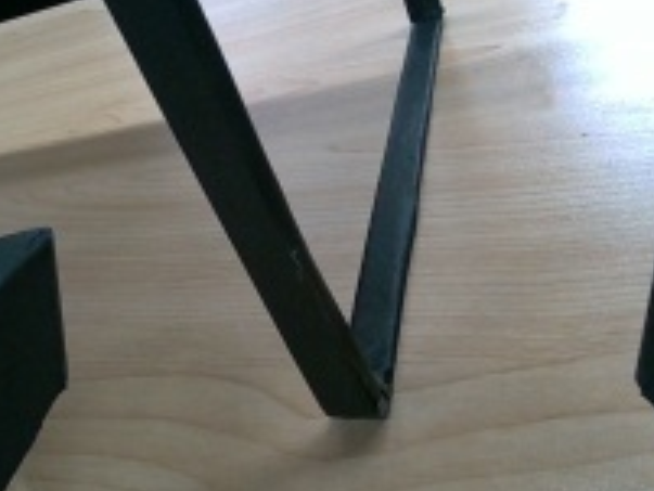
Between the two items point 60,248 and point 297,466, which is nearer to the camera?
point 297,466

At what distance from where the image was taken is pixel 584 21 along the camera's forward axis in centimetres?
25.9

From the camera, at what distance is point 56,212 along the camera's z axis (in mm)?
278

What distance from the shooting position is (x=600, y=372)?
150mm

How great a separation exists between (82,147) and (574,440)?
0.25 metres

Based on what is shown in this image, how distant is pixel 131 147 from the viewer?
0.30m

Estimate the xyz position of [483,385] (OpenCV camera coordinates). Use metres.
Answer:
(0.033, 0.030, 0.156)

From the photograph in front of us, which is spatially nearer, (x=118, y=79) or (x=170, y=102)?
(x=170, y=102)

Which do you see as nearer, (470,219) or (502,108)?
(470,219)

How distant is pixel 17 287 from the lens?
81 mm

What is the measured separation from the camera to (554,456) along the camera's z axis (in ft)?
0.46

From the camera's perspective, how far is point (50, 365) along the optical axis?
90mm

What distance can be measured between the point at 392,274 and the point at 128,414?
0.08 metres

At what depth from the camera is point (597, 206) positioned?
186mm

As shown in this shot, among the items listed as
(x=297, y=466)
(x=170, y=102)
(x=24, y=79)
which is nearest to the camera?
(x=170, y=102)

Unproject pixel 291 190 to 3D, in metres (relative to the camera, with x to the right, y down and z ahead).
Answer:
(-0.012, -0.019, 0.236)

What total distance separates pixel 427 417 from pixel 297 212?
9.2cm

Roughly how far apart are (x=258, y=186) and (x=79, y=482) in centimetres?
10.1

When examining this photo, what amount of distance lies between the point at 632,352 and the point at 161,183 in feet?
0.59

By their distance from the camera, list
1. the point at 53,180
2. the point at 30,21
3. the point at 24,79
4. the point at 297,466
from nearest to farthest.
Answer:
1. the point at 297,466
2. the point at 53,180
3. the point at 24,79
4. the point at 30,21

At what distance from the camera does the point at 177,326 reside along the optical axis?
202 millimetres

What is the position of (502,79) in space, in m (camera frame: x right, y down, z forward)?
(0.060, -0.058, 0.246)
